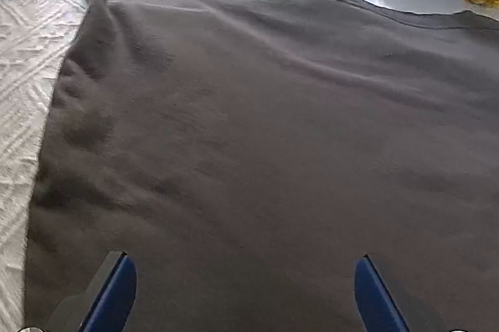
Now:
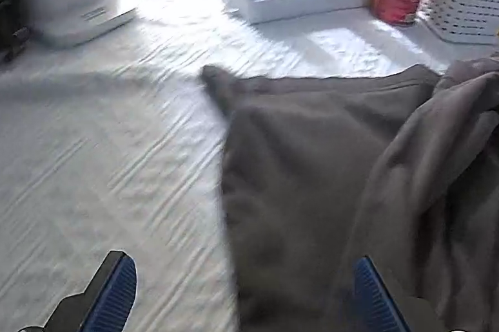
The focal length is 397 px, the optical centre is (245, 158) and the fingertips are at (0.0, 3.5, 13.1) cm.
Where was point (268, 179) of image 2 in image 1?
[113, 64]
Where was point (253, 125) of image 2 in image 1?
[114, 18]
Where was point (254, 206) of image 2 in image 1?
[85, 88]
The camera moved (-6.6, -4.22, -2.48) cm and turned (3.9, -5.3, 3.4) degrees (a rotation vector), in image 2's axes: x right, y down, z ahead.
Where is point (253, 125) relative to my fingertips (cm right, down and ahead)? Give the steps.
In image 1: (114, 18)
Lens distortion: too large to triangulate
Depth by eye ~ 25.0 cm
Right of the camera = (x - centre x) * depth / focal length = (253 - 245) * 25.0 / 397 = 0.5 cm
Down from the camera = (y - centre y) * depth / focal length = (125 - 158) * 25.0 / 397 = -2.1 cm
From the fingertips = (right, down, depth) - fingertips = (0.5, -2.1, 25.0) - (0.0, 3.5, 13.1) = (0.5, -5.6, 11.9) cm
Between the fingers? no
